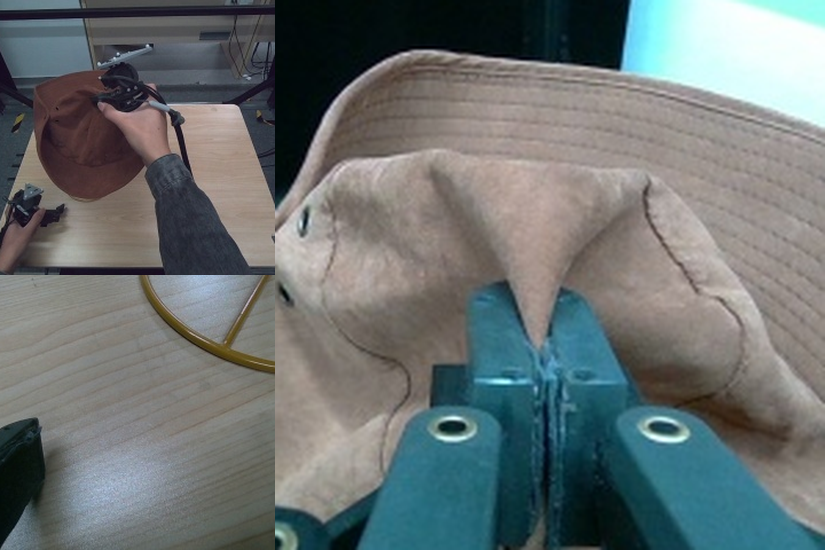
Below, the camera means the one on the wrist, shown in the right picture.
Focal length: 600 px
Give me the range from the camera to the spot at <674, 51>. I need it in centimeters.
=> 147.3
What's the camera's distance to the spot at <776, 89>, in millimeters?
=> 1426
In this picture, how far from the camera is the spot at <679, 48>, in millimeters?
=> 1462
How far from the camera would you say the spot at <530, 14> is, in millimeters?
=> 1417
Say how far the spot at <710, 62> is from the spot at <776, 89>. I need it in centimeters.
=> 15.9
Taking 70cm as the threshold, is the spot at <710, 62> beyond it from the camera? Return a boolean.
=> True
